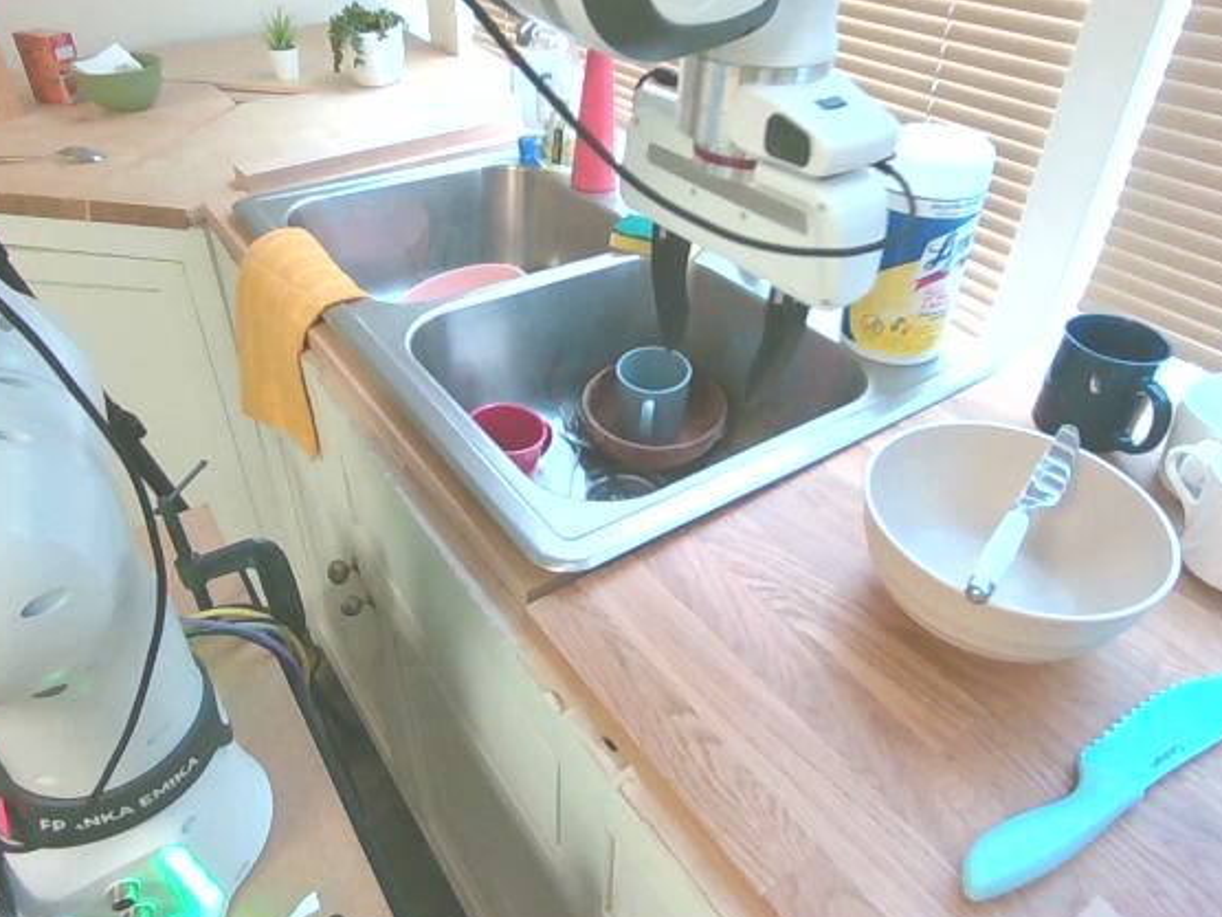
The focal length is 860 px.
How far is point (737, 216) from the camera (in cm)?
52.4
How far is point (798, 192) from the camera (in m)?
0.475
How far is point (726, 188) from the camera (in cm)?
52.7
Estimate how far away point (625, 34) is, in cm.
40.0
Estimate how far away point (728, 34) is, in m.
0.415
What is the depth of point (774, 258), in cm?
51.0
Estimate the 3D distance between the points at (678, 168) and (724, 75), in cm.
9.7
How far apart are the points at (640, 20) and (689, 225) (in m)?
0.184
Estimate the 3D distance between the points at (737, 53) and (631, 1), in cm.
9.1
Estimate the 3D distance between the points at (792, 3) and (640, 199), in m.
0.180
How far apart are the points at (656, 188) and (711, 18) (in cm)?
17.9
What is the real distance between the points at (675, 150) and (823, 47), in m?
0.119
